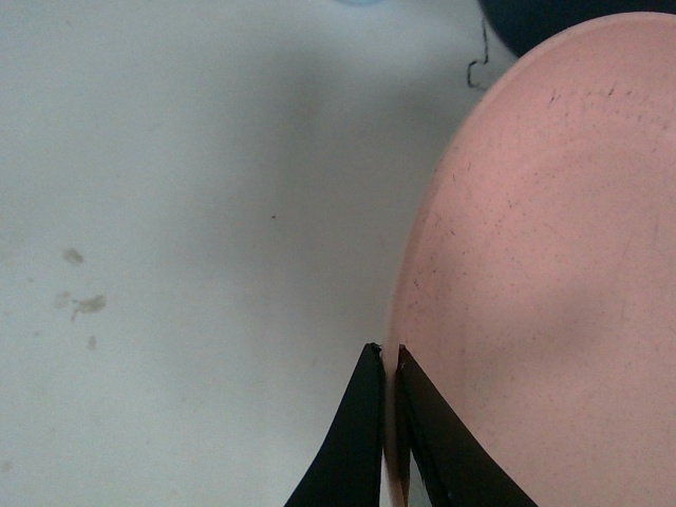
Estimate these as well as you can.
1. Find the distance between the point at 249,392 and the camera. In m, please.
0.233 m
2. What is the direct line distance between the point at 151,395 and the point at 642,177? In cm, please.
25.3 cm
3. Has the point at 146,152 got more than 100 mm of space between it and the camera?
yep
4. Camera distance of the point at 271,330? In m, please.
0.241 m
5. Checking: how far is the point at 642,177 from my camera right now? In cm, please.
15.8 cm
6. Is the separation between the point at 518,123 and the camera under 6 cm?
nope
